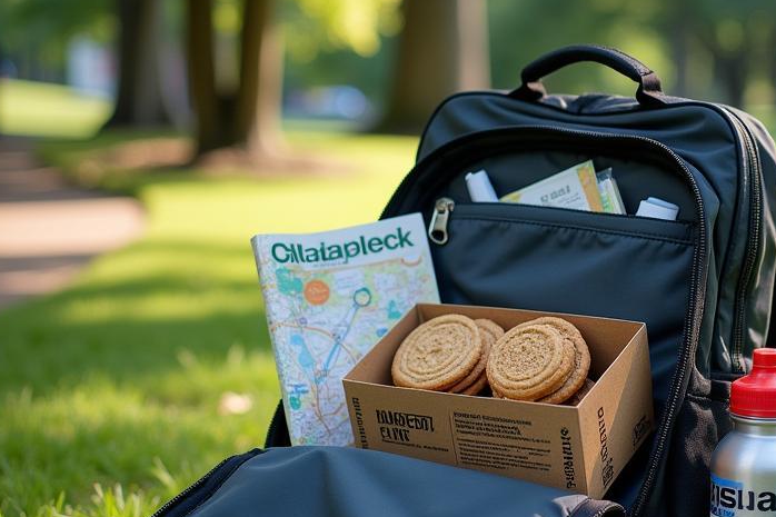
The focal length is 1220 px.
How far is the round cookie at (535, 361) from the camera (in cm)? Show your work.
Edges: (486, 361), (574, 361)
Real size: about 17.0 cm
Size in the image = 574 - 486 = 88 px
Depth = focal length * real size / size in the image = 1220 * 17.0 / 88 = 235.7 cm
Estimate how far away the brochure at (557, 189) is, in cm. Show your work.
Edges: (499, 200), (597, 180)
Real size: about 22.0 cm
Size in the image = sqrt((597 - 499)^2 + (200 - 180)^2) = 100 px
Depth = focal length * real size / size in the image = 1220 * 22.0 / 100 = 268.4 cm
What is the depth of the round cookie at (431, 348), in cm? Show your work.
Edges: (394, 354), (483, 354)
Real size: about 18.0 cm
Size in the image = 483 - 394 = 89 px
Depth = focal length * real size / size in the image = 1220 * 18.0 / 89 = 246.7 cm
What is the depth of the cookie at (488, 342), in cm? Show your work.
Edges: (491, 320), (468, 395)
Real size: about 15.7 cm
Size in the image = sqrt((491 - 468)^2 + (395 - 320)^2) = 78 px
Depth = focal length * real size / size in the image = 1220 * 15.7 / 78 = 245.6 cm
